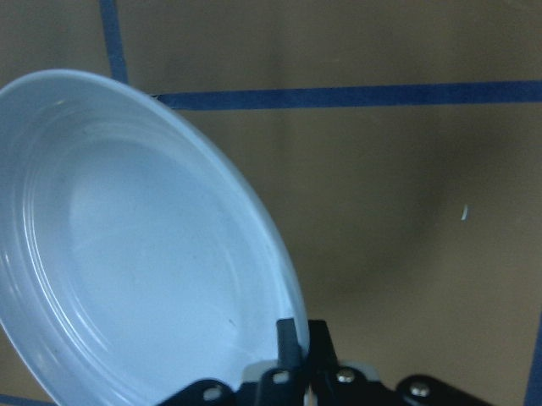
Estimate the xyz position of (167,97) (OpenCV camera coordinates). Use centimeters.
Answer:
(-5.9, -5.9, 22.2)

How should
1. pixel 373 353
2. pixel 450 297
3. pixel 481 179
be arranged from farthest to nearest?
pixel 373 353 → pixel 450 297 → pixel 481 179

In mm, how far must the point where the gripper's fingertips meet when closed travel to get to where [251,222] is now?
54

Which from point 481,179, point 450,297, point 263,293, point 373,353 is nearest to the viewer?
point 263,293

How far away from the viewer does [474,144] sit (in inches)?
7.65

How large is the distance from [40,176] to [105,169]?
0.119 feet

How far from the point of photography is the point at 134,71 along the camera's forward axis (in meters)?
0.222

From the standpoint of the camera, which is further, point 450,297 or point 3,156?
point 450,297

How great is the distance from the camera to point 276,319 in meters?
0.169

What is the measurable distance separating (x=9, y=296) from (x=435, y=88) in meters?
0.244

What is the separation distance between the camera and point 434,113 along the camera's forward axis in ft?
0.637

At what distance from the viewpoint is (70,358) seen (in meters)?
0.219

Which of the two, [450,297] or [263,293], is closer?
[263,293]

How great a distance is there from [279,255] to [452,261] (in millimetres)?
112

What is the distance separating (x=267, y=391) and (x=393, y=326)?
0.145 m

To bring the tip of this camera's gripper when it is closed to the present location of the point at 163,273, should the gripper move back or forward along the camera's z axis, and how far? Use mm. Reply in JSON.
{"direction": "forward", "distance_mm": 31}

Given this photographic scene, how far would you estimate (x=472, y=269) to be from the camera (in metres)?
0.213

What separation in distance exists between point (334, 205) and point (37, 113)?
15.0 centimetres

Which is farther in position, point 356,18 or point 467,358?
point 467,358

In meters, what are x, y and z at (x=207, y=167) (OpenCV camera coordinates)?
(-0.027, -0.015, 0.164)

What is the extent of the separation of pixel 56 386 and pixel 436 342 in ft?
0.710

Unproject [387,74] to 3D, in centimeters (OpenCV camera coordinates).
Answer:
(5.6, -6.3, 19.3)

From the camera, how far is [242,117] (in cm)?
21.5

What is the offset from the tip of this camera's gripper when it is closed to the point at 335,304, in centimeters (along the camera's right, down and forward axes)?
(2.6, 0.3, 7.5)

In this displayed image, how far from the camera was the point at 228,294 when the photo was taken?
181 millimetres

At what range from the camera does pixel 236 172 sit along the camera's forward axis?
0.535 feet

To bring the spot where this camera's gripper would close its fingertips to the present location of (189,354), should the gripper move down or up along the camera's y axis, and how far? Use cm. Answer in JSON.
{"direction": "down", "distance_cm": 1.9}
